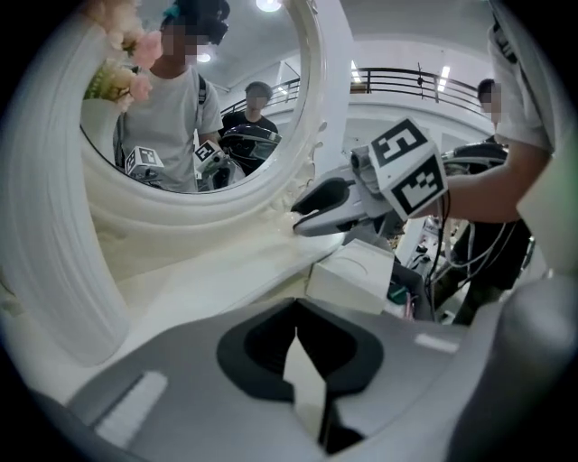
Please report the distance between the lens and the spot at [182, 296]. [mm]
124 millimeters
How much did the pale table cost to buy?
The photo doesn't show what the table cost, so I can't tell.
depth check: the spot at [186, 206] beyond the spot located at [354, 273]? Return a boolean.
False
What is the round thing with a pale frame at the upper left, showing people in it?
It is a mirror.
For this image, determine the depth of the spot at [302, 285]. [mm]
308 millimeters
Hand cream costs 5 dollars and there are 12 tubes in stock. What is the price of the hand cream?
The hand cream costs 5 dollars.
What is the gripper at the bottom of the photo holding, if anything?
Nothing that can be clearly seen
